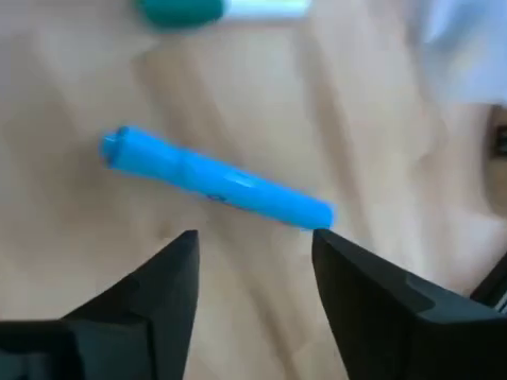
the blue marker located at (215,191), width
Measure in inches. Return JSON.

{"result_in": 0.7}

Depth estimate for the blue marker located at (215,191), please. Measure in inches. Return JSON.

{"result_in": 5.9}

